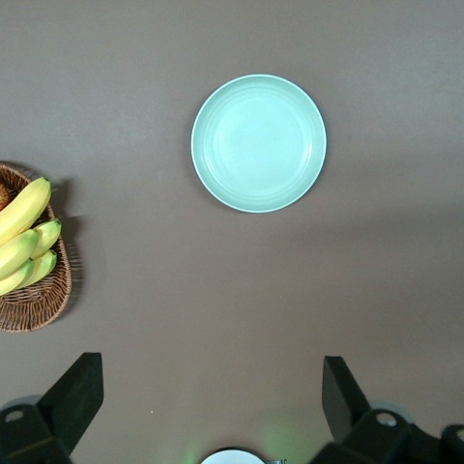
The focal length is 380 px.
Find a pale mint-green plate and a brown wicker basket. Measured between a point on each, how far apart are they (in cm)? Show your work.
Pale mint-green plate: pixel (258, 143), depth ≈ 57.0 cm
Brown wicker basket: pixel (16, 309), depth ≈ 62.0 cm
Difference across the image ≈ 47.9 cm
Depth difference = 62.0 - 57.0 = 5.0 cm
Distance = √(difference across the image² + depth difference²) = √(47.9² + 5.0²) = 48.2 cm
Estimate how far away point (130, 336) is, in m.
0.651
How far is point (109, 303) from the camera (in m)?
0.636
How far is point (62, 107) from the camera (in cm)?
55.9
